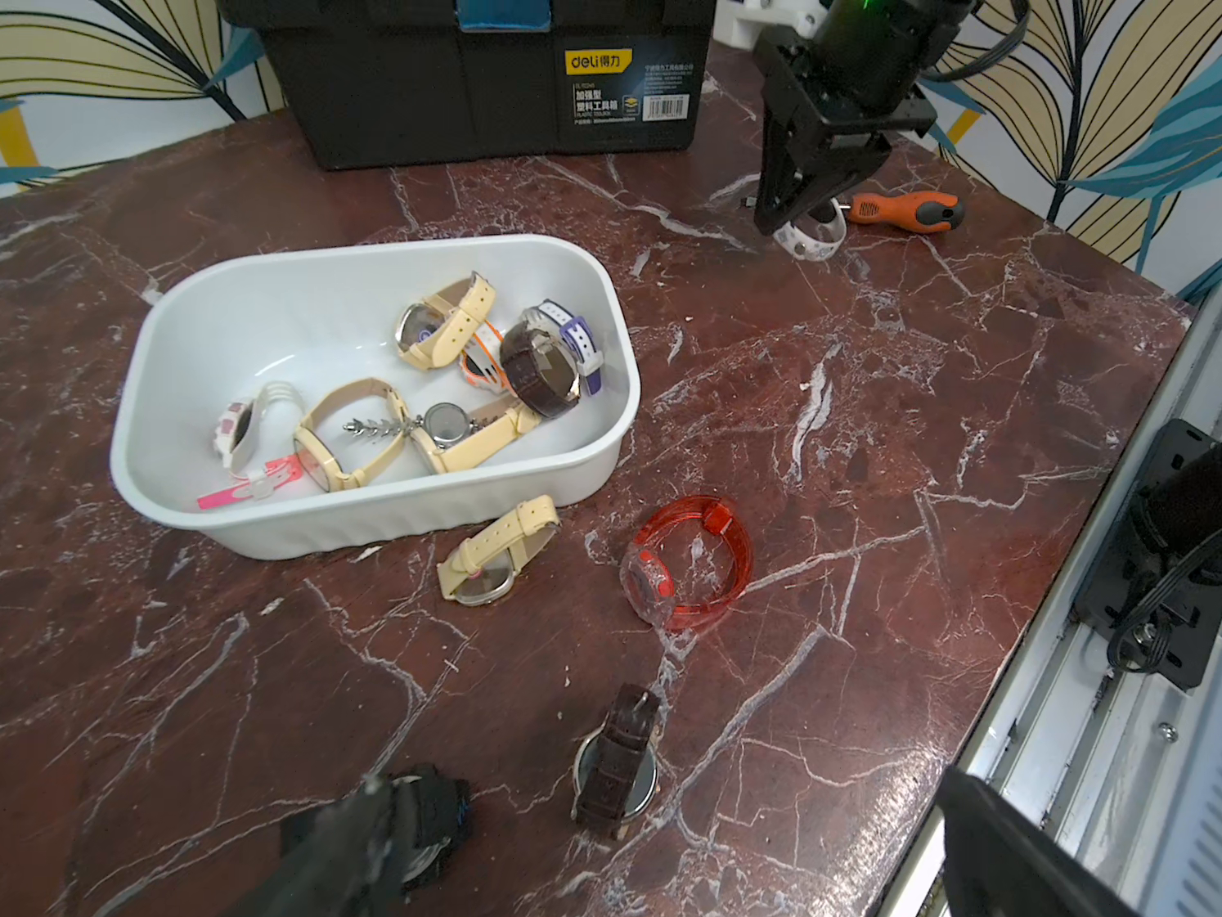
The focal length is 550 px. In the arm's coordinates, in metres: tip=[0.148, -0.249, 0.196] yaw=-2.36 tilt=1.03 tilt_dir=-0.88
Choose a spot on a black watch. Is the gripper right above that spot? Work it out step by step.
Black watch: pixel (434, 815)
Where the gripper would land: (618, 833)
Error right in the image: about -0.072 m
Error up in the image: about 0.005 m
Image right, in the arm's axes = (cos(yaw), sin(yaw)) = (cos(-2.36), sin(-2.36)) = (-0.710, -0.704)
Image up, in the arm's axes = (-sin(yaw), cos(yaw)) = (0.704, -0.710)
Move = error right * image right + error up * image up = -0.072 * (-0.710, -0.704) + 0.005 * (0.704, -0.710) = (0.055, 0.047) m
Goal = tip + move = (0.148, -0.249) + (0.055, 0.047) = (0.203, -0.202) m
Length of the move = sqrt(0.055^2 + 0.047^2) = 0.072 m
Lined up (within 0.02 m)? 0.072 >= 0.02, so no
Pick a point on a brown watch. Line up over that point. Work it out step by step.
Brown watch: pixel (618, 758)
Where the gripper would land: (618, 833)
Error right in the image: about -0.003 m
Error up in the image: about 0.023 m
Image right, in the arm's axes = (cos(yaw), sin(yaw)) = (cos(-2.36), sin(-2.36)) = (-0.710, -0.704)
Image up, in the arm's axes = (-sin(yaw), cos(yaw)) = (0.704, -0.710)
Move = error right * image right + error up * image up = -0.003 * (-0.710, -0.704) + 0.023 * (0.704, -0.710) = (0.018, -0.014) m
Goal = tip + move = (0.148, -0.249) + (0.018, -0.014) = (0.166, -0.263) m
Length of the move = sqrt(0.018^2 + (-0.014)^2) = 0.023 m
Already lined up (within 0.02 m)? 0.023 >= 0.02, so no
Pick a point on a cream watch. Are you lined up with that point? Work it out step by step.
Cream watch: pixel (496, 554)
Where the gripper would land: (618, 833)
Error right in the image: about -0.067 m
Error up in the image: about 0.114 m
Image right, in the arm's axes = (cos(yaw), sin(yaw)) = (cos(-2.36), sin(-2.36)) = (-0.710, -0.704)
Image up, in the arm's axes = (-sin(yaw), cos(yaw)) = (0.704, -0.710)
Move = error right * image right + error up * image up = -0.067 * (-0.710, -0.704) + 0.114 * (0.704, -0.710) = (0.128, -0.034) m
Goal = tip + move = (0.148, -0.249) + (0.128, -0.034) = (0.276, -0.283) m
Length of the move = sqrt(0.128^2 + (-0.034)^2) = 0.132 m
Lined up (within 0.02 m)? 0.132 >= 0.02, so no
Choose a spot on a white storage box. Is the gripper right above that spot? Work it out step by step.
White storage box: pixel (365, 521)
Where the gripper would land: (618, 833)
Error right in the image: about -0.135 m
Error up in the image: about 0.128 m
Image right, in the arm's axes = (cos(yaw), sin(yaw)) = (cos(-2.36), sin(-2.36)) = (-0.710, -0.704)
Image up, in the arm's axes = (-sin(yaw), cos(yaw)) = (0.704, -0.710)
Move = error right * image right + error up * image up = -0.135 * (-0.710, -0.704) + 0.128 * (0.704, -0.710) = (0.186, 0.004) m
Goal = tip + move = (0.148, -0.249) + (0.186, 0.004) = (0.334, -0.245) m
Length of the move = sqrt(0.186^2 + 0.004^2) = 0.186 m
Lined up (within 0.02 m)? 0.186 >= 0.02, so no
